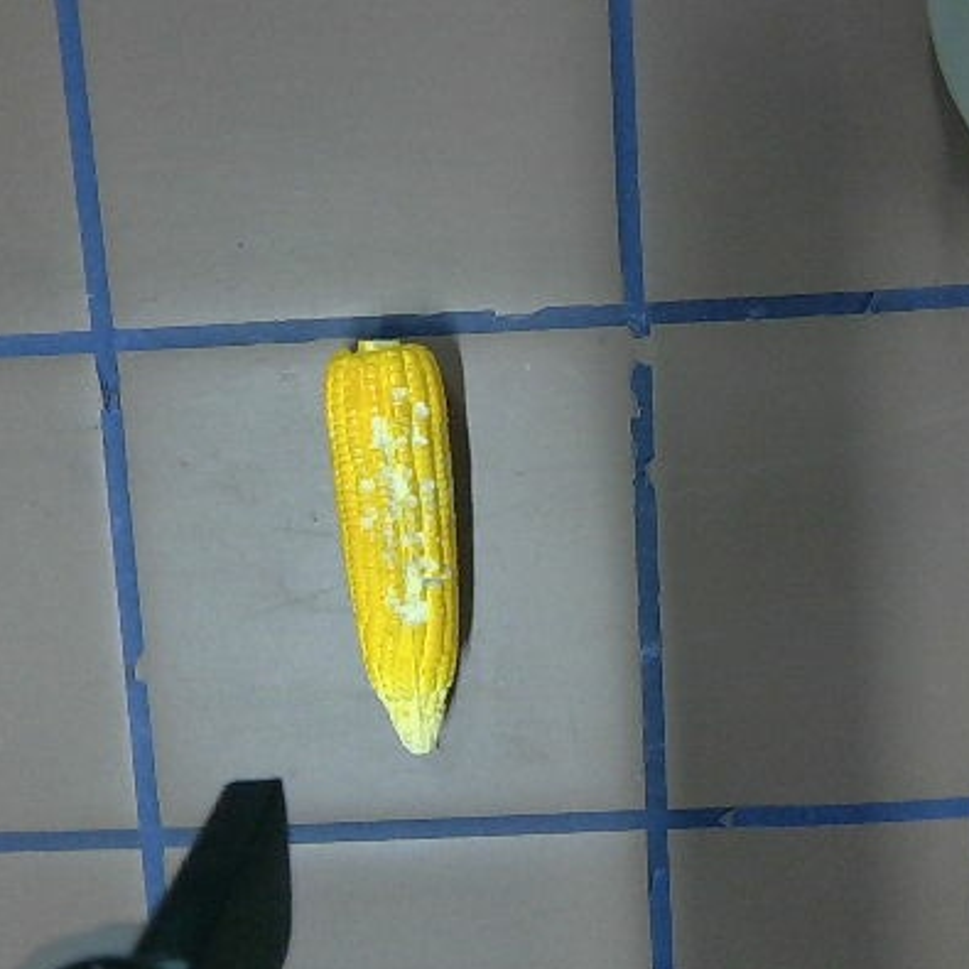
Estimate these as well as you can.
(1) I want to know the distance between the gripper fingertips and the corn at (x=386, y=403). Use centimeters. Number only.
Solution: 31
